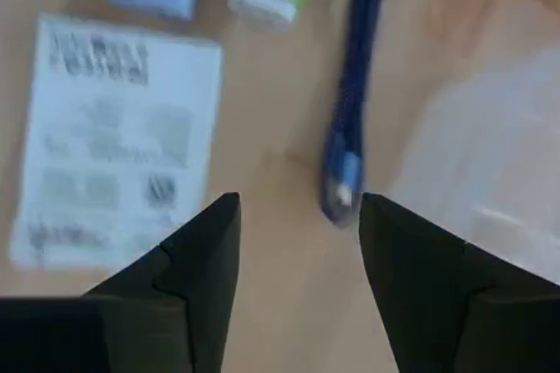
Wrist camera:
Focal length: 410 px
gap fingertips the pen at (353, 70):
0.124 m
